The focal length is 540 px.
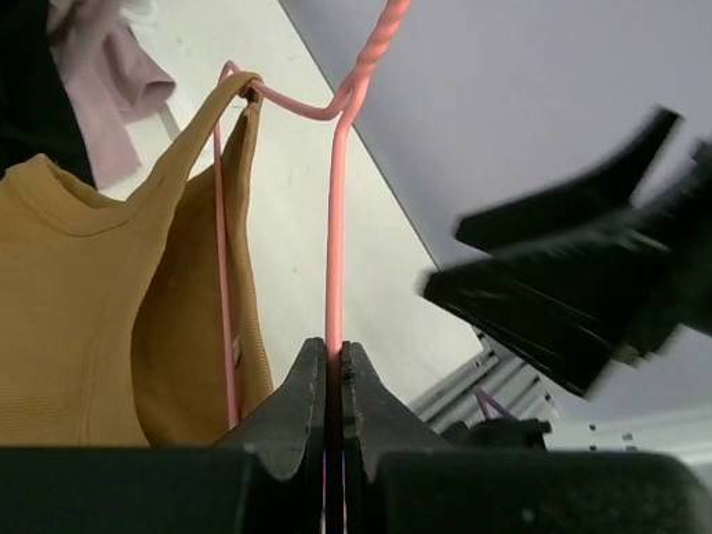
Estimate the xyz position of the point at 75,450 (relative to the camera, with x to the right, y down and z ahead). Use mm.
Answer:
(-18, 12, 33)

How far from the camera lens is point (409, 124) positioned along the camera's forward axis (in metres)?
0.83

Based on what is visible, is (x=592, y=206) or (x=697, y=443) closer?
(x=592, y=206)

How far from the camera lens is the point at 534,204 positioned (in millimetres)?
291

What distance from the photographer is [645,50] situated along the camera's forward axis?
2.019 feet

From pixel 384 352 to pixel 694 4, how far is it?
0.50 meters

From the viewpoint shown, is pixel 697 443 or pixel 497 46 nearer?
pixel 697 443

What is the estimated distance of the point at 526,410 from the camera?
2.381ft

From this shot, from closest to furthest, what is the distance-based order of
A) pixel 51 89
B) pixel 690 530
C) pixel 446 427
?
pixel 690 530 → pixel 51 89 → pixel 446 427

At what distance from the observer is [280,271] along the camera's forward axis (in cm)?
56.9

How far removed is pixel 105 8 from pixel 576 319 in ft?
1.25

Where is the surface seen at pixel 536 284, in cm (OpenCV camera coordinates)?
(7.0, 0.7, 20.9)

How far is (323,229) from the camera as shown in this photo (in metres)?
0.64

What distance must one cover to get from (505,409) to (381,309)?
22.0 centimetres

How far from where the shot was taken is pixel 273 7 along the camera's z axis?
0.81 meters

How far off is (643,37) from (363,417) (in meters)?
0.67

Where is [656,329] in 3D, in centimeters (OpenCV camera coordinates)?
(10.9, 2.3, 19.5)

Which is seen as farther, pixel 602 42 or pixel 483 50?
pixel 483 50

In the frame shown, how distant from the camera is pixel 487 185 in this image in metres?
0.77

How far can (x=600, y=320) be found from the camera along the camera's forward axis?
201 mm

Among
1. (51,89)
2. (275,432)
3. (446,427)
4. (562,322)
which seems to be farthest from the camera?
(446,427)

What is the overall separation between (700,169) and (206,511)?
19.2cm

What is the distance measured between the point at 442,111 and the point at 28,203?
0.63 m
